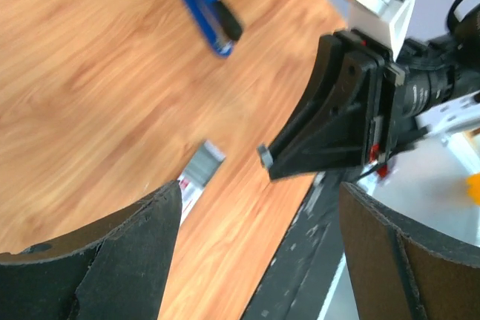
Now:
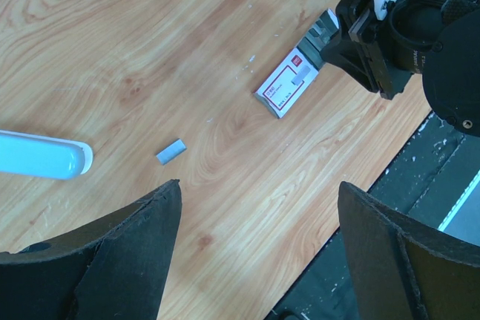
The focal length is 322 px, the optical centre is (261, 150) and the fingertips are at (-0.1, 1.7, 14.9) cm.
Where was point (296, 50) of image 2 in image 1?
[184, 173]
